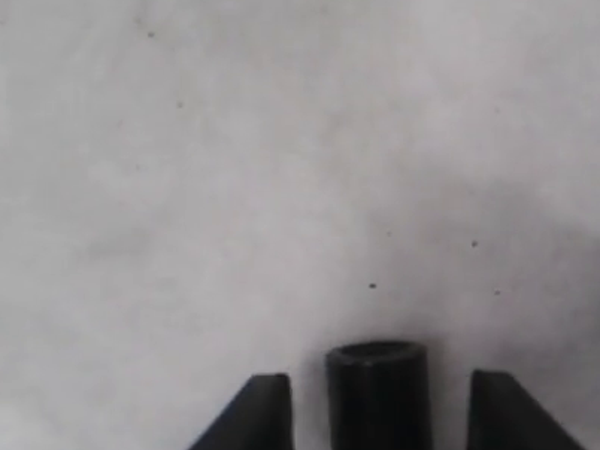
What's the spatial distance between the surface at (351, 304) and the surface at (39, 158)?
Just about 7.0 centimeters.
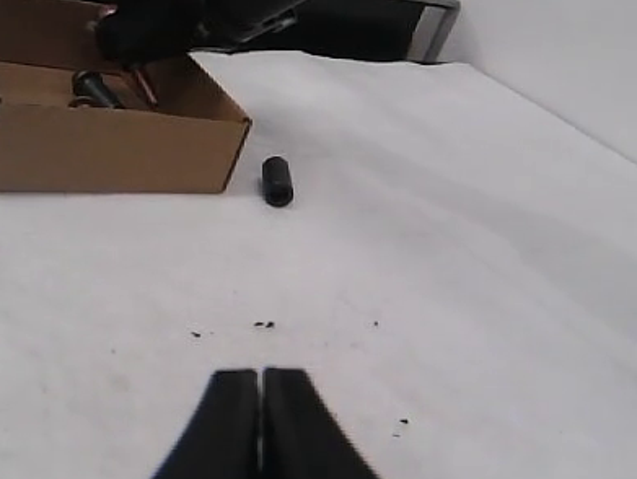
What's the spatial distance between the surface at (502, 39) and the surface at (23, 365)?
Just about 77.1 centimeters.
